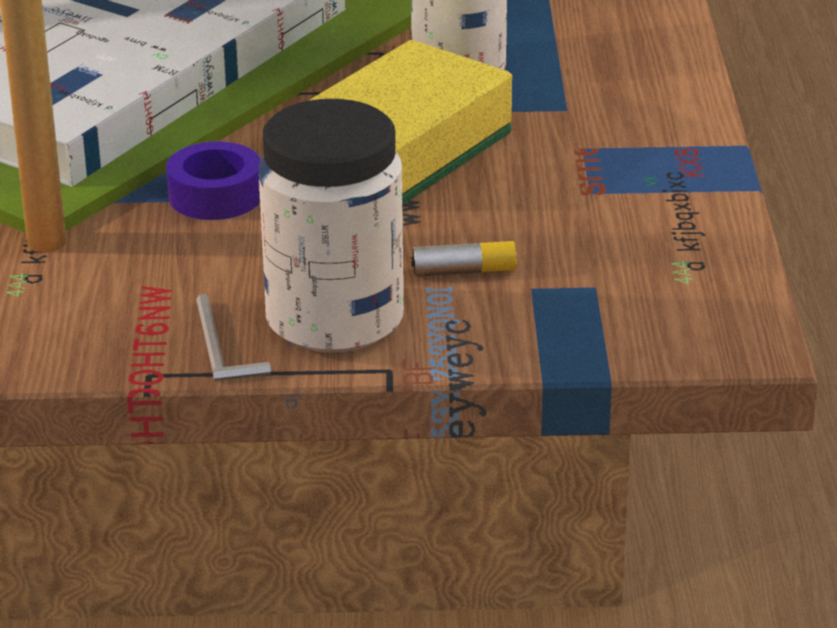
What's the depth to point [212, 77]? Around 130.8 cm.
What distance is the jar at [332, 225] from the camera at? Around 106.9 cm.
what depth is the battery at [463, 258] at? Around 116.2 cm.
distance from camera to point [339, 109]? Around 109.4 cm.
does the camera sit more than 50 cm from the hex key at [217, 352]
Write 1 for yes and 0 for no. 1
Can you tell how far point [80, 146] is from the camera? Around 122.6 cm.
